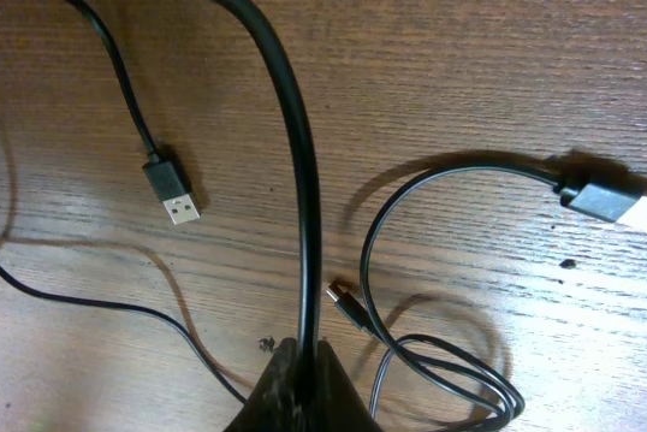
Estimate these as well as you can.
Side to side, the width of the USB plug located at (x=170, y=181) is about 1.5 cm.
Along its longest axis, the USB plug located at (x=170, y=181) measures 3.3 cm.
From where the picture was taken, the USB plug located at (x=170, y=181) is about 16.0 cm away.
